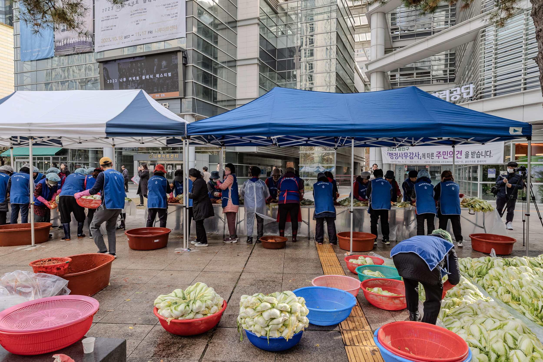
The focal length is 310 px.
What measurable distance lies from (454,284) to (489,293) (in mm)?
978

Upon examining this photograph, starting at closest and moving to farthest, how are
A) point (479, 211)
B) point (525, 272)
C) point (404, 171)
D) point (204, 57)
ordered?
point (525, 272), point (479, 211), point (404, 171), point (204, 57)

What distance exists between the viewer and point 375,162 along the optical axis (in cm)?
1717

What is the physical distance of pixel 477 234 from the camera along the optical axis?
23.2ft

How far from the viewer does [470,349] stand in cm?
243

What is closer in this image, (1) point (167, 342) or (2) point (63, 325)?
(2) point (63, 325)

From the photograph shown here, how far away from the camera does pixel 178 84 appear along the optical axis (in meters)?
22.2

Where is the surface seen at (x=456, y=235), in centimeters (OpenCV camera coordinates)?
(429, 127, 715)

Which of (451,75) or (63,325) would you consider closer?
(63,325)

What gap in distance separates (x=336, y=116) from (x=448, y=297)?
3791 millimetres

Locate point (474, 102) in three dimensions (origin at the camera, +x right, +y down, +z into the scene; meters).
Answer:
(8.82, -3.40, 13.43)

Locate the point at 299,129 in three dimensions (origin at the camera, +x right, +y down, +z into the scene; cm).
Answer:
(53, -99, 589)

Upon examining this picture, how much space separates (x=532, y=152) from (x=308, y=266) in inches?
566

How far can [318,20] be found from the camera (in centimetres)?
2530

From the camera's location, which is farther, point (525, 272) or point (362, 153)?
point (362, 153)

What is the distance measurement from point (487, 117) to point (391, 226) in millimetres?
3284

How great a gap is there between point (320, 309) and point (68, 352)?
247 centimetres

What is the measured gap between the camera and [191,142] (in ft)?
27.2

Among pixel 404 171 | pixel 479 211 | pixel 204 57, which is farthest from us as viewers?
pixel 204 57

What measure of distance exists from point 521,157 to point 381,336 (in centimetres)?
1559

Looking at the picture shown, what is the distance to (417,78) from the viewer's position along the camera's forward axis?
22688mm

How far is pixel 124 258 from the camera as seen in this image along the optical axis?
6.17 meters

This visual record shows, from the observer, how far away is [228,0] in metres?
26.6
